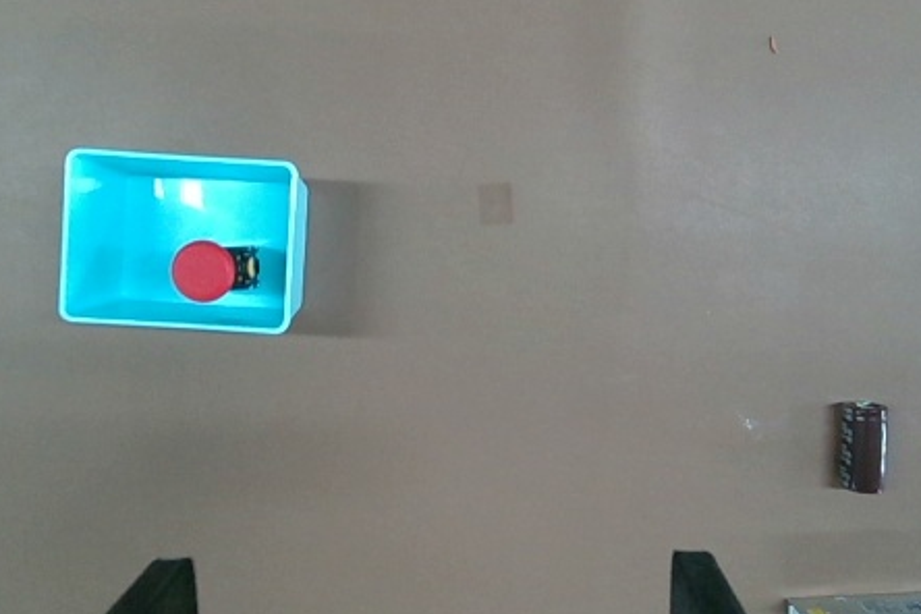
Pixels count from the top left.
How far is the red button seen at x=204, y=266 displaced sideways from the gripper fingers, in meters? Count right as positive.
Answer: -0.166
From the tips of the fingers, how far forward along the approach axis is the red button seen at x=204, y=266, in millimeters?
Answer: 333
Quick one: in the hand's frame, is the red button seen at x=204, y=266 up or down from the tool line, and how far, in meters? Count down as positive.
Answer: -0.036
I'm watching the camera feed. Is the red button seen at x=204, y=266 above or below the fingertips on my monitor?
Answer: above
